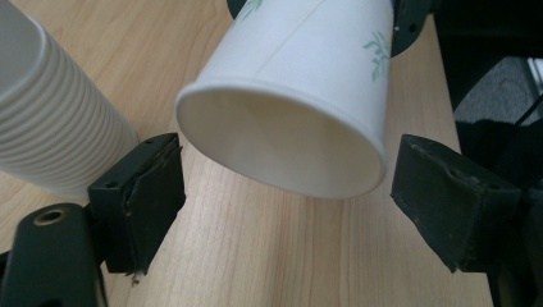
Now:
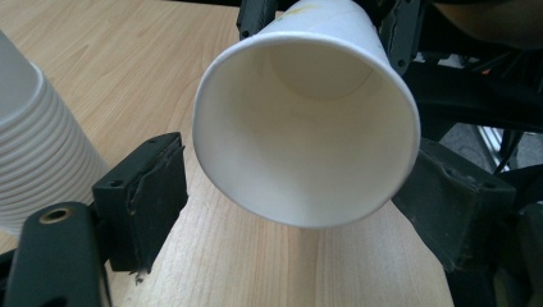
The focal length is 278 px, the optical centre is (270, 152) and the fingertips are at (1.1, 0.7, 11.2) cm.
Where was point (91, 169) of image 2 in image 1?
[112, 128]
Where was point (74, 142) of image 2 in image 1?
[91, 102]
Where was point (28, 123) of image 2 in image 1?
[40, 87]
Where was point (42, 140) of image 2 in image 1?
[58, 103]
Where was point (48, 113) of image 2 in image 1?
[58, 74]
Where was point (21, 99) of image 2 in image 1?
[25, 63]
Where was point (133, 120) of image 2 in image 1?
[149, 72]
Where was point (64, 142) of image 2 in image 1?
[81, 104]
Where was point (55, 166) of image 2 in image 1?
[76, 129]
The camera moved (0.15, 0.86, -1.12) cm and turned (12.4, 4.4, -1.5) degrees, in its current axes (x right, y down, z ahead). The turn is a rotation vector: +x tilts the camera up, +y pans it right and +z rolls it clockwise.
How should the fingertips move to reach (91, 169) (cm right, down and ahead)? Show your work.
Same point in image 1: (112, 128)
Lens distortion: small
Without the rotation = (112, 128) rotated by (-12.4, -4.4, 1.5) degrees = (82, 184)
Disparity in y = 184 - 169 = 15 px
Pixels from centre = 184 - 152 = 32 px
Depth = (focal length * move down - pixels from centre * move ahead) / disparity = (278 * 0.86 - 32 * (-1.12)) / 15 = (239.08 - (-35.84)) / 15 = 274.92 / 15 = 18.3 cm
Right of the camera = (x - centre x) * depth / focal length = (91 - 270) * 18.3 / 278 = -11.8 cm
Down from the camera = (y - centre y) * depth / focal length = (169 - 152) * 18.3 / 278 = 1.1 cm
From the fingertips = (right, down, depth) - fingertips = (-11.8, 1.1, 18.3) - (1.1, 0.7, 11.2) = (-12.9, 0.4, 7.1) cm
Would closing now pinch that exact spot? no
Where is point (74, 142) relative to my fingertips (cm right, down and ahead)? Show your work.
Same point in image 1: (91, 102)
Lens distortion: small, but the parallax is too slight for a reliable depth
Estimated depth ≈ 16.9 cm
Right of the camera = (x - centre x) * depth / focal length = (74 - 270) * 16.9 / 278 = -11.9 cm
Down from the camera = (y - centre y) * depth / focal length = (142 - 152) * 16.9 / 278 = -0.6 cm
From the fingertips = (right, down, depth) - fingertips = (-11.9, -0.6, 16.9) - (1.1, 0.7, 11.2) = (-13.0, -1.3, 5.7) cm
Would closing now pinch that exact spot? no
